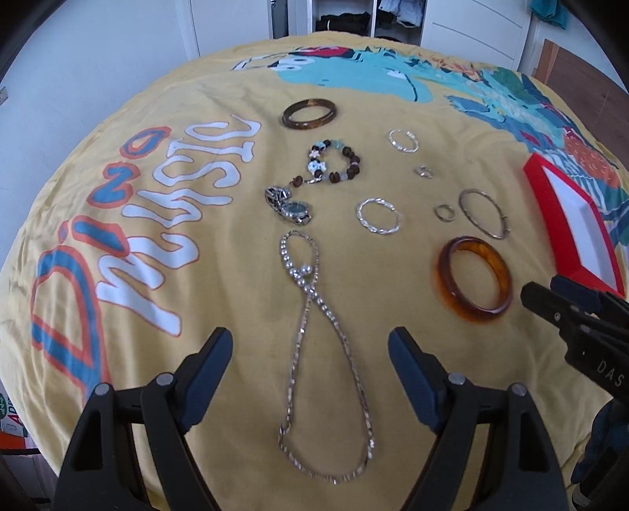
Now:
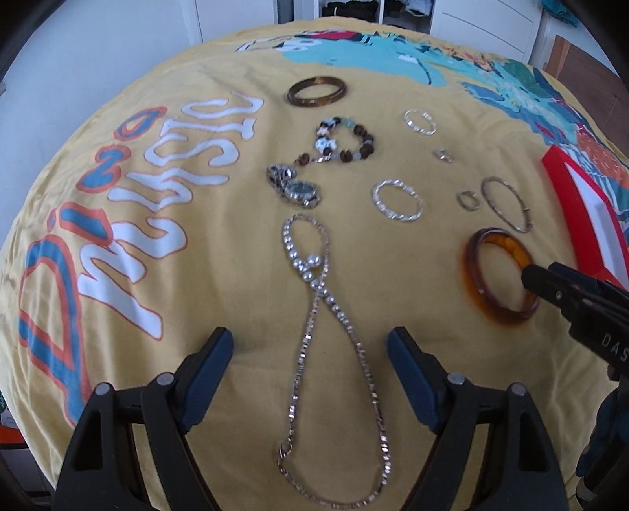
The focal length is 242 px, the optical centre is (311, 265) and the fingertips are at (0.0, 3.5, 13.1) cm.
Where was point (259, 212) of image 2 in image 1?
[260, 229]
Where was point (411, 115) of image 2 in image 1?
[395, 135]
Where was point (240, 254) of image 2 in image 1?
[245, 265]
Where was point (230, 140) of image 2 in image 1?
[231, 163]
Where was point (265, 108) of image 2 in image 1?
[262, 131]
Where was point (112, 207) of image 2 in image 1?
[127, 222]
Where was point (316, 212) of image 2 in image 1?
[308, 228]
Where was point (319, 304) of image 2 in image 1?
[311, 304]
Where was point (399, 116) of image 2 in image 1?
[384, 136]
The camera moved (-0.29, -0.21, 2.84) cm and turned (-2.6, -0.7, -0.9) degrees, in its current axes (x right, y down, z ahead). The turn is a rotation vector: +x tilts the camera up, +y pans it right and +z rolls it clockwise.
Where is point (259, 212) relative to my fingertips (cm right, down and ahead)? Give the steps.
Same point in image 1: (260, 229)
Lens distortion: small
Without the rotation = (260, 229) rotated by (2.6, 0.7, 0.9) degrees = (263, 217)
Parallax in y = 217 - 212 = 5 px, too small to triangulate
Depth ≈ 15.3 cm
Right of the camera = (x - centre x) * depth / focal length = (259 - 311) * 15.3 / 242 = -3.3 cm
Down from the camera = (y - centre y) * depth / focal length = (212 - 265) * 15.3 / 242 = -3.4 cm
From the fingertips = (right, down, depth) - fingertips = (-3.3, -3.4, 15.3) - (0.0, 3.5, 13.1) = (-3.3, -6.9, 2.2) cm
Between the fingers? no
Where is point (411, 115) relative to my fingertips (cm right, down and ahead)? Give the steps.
Same point in image 1: (395, 135)
Lens distortion: too large to triangulate
Depth ≈ 22.0 cm
Right of the camera ≈ 11.4 cm
Down from the camera ≈ -17.1 cm
From the fingertips = (right, down, depth) - fingertips = (11.4, -17.1, 22.0) - (0.0, 3.5, 13.1) = (11.4, -20.6, 8.9) cm
Between the fingers? no
